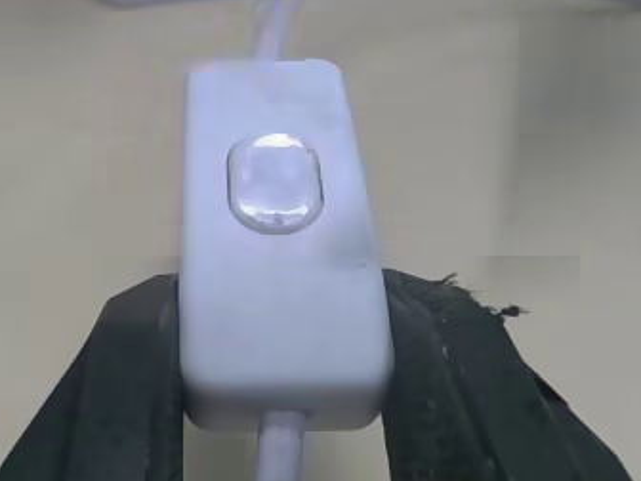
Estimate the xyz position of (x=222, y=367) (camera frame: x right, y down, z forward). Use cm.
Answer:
(-1.1, 1.4, 8.0)

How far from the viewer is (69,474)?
61 mm

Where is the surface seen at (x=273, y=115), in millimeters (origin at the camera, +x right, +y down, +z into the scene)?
(-6, -17, 102)

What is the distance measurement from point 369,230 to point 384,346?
0.015m

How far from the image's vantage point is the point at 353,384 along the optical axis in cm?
8.1

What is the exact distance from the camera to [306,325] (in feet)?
0.272

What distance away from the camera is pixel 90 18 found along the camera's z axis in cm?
25.1

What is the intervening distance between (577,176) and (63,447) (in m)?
0.171

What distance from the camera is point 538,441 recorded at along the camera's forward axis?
0.219ft

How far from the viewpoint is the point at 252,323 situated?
0.271 feet

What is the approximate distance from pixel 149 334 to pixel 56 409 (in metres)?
0.012

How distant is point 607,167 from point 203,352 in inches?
6.26

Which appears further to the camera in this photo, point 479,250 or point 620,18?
point 620,18

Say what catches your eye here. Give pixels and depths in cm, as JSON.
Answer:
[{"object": "switch", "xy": [279, 237], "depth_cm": 8.9}]

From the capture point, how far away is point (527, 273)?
0.180 meters

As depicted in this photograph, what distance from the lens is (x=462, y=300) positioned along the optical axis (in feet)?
0.262

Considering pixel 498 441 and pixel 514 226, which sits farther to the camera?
pixel 514 226

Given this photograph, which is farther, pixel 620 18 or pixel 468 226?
pixel 620 18
